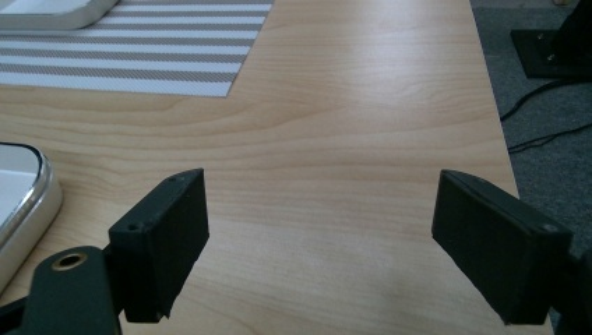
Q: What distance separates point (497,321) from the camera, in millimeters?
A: It's about 115 mm away.
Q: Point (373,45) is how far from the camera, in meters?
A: It's 0.225 m away.
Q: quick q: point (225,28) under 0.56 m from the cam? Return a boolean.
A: true
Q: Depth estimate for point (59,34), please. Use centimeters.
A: I'd say 29.2 cm.
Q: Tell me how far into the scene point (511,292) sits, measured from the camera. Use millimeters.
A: That's 67 mm.
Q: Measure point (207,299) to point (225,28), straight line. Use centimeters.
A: Roughly 22.2 cm.
